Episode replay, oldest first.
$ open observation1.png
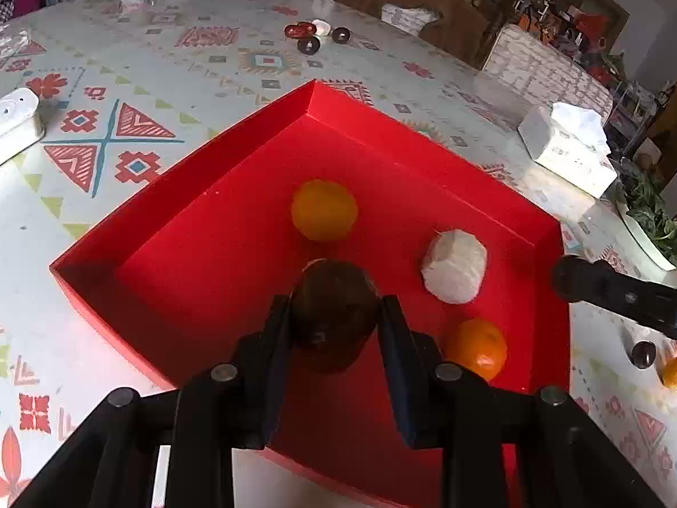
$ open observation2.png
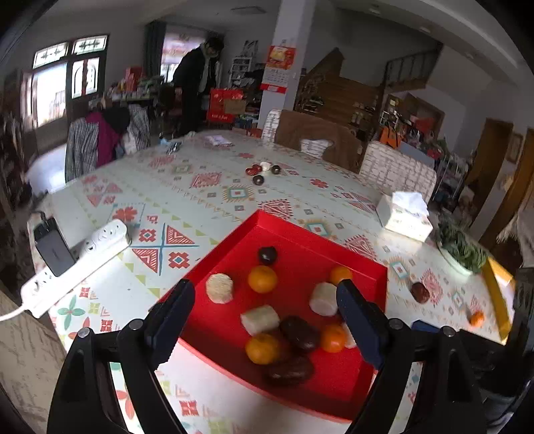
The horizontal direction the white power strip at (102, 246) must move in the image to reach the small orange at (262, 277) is right.
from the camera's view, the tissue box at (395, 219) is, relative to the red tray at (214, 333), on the right.
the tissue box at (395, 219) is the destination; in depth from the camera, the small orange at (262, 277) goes farther
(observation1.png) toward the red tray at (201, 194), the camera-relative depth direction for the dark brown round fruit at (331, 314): farther
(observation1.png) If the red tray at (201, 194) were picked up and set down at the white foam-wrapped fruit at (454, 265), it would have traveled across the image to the right.
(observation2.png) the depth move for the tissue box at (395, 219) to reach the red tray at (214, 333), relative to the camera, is closer
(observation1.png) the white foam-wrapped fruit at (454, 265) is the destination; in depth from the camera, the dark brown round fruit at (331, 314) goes farther
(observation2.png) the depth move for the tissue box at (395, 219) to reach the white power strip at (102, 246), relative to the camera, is closer
